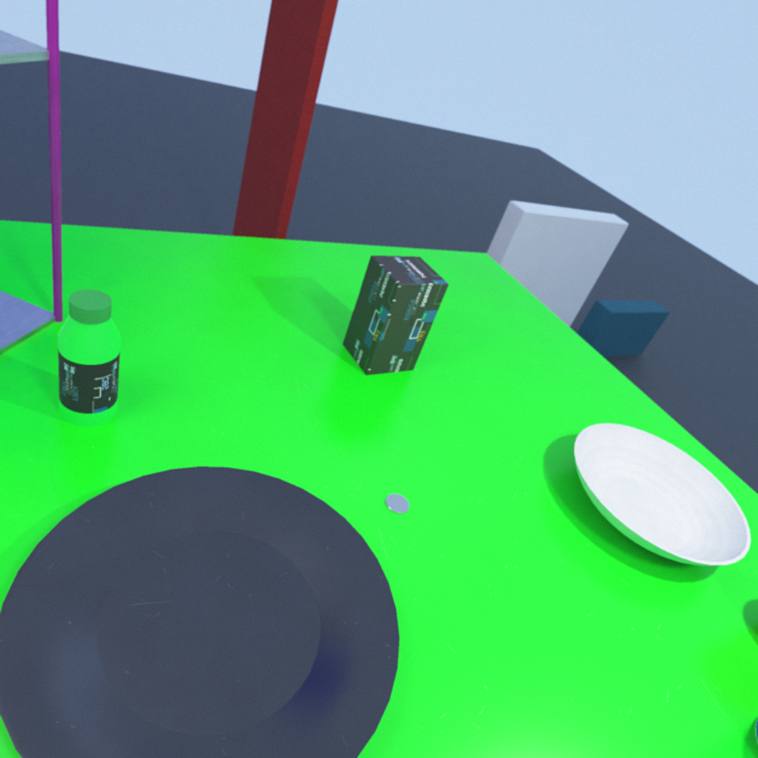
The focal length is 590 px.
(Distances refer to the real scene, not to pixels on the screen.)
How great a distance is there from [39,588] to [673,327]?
329.3 centimetres

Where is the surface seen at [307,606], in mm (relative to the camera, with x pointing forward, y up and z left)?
(425, -164, 52)

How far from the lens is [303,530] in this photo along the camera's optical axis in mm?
468

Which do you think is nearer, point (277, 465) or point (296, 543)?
point (296, 543)

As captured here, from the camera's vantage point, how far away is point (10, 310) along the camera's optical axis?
57.9 centimetres

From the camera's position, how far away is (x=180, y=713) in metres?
0.346

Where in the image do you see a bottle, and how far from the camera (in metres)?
(89, 360), 0.460 metres

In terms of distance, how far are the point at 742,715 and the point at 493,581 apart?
21.7 cm

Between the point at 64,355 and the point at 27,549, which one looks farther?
the point at 64,355

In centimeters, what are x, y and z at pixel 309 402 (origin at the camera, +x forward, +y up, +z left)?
(61.4, -2.4, 7.3)

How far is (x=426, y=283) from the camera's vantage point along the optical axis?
0.634 m

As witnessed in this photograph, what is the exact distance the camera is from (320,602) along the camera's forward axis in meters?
0.430

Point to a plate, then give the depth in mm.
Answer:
(198, 625), 390 mm

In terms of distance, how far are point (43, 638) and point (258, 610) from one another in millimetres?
131

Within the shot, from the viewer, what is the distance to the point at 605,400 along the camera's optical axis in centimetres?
80.6

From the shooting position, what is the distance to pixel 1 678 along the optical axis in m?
0.320

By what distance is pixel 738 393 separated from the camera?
2691mm

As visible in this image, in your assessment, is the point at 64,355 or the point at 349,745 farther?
the point at 64,355

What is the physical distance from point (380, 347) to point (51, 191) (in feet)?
1.144
